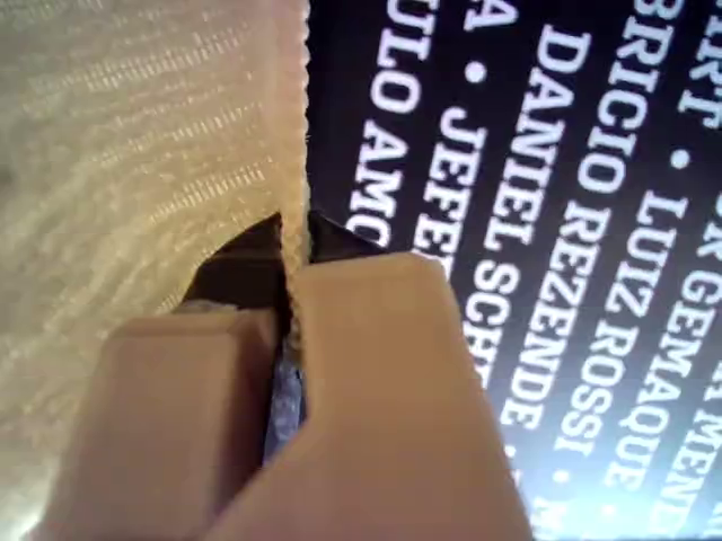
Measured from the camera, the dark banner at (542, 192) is 0.356m away.
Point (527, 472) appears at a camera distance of 0.425m.
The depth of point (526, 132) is 0.345m.
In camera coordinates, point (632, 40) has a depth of 0.324m.
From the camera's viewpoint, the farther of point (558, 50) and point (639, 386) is point (639, 386).
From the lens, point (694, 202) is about 0.352m away.
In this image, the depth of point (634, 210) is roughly 0.356m.
